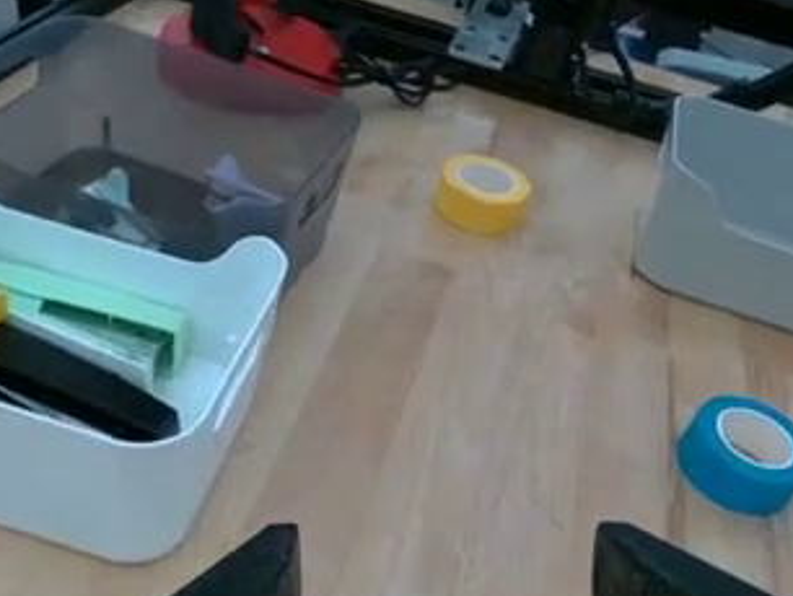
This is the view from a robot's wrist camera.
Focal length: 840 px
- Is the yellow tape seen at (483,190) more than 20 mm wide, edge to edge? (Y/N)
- Y.
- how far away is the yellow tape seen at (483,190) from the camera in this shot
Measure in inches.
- Maybe 22.0 in.
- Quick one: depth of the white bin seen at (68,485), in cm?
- The depth is 30.1 cm.
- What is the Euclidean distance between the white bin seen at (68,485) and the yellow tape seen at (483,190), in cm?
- approx 36.0 cm
